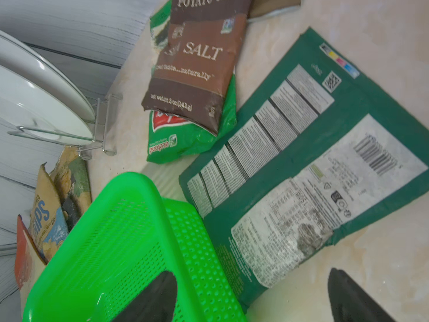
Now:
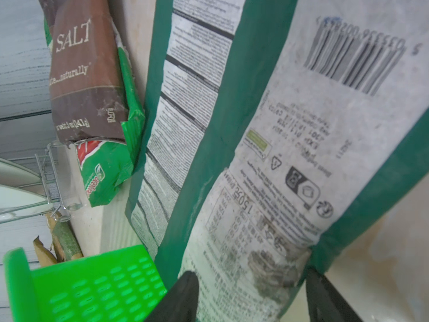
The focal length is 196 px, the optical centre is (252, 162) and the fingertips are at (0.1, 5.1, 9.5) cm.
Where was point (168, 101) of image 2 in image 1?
[258, 123]
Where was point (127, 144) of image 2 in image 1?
[215, 134]
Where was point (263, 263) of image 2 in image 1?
[307, 230]
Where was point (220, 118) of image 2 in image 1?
[295, 150]
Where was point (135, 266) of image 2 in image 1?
[191, 214]
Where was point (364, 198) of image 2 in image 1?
[362, 216]
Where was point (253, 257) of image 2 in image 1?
[302, 226]
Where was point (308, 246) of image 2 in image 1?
[333, 229]
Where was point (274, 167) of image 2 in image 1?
[325, 187]
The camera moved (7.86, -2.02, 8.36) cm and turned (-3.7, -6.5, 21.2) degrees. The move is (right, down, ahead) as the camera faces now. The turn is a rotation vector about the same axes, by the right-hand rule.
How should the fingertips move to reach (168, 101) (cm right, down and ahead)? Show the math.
Same point in image 1: (258, 123)
Lens distortion: small
Corrected for the turn = (258, 123) rotated by (3.7, 6.5, -21.2) degrees = (263, 106)
Parallax in x = 263 − 168 = 95 px
Pixels from centre = 263 − 252 = 11 px
Depth = (focal length × move right − pixels from centre × move ahead) / parallax = (196 × 7.86 − 11 × 8.36) / 95 = (1540.56 − 91.96) / 95 = 1448.6 / 95 = 15.2 cm
Right of the camera ≈ -6.6 cm
Down from the camera ≈ -4.4 cm
Offset = (right, down, depth) − fingertips = (-6.6, -4.4, 15.2) − (0.1, 5.1, 9.5) = (-6.7, -9.5, 5.7) cm
Between the fingers? no
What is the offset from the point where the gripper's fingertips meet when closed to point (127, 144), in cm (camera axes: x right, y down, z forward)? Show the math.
Same point in image 1: (215, 134)
Lens distortion: small
Corrected for the turn = (215, 134) rotated by (3.7, 6.5, -21.2) degrees = (227, 133)
Parallax in x = 227 − 127 = 100 px
Pixels from centre = 227 − 252 = -25 px
Depth = (focal length × move right − pixels from centre × move ahead) / parallax = (196 × 7.86 − (-25) × 8.36) / 100 = (1540.56 − (-209)) / 100 = 1749.56 / 100 = 17.5 cm
Right of the camera ≈ -11.3 cm
Down from the camera ≈ -1.5 cm
Offset = (right, down, depth) − fingertips = (-11.3, -1.5, 17.5) − (0.1, 5.1, 9.5) = (-11.4, -6.6, 8.0) cm
Between the fingers? no
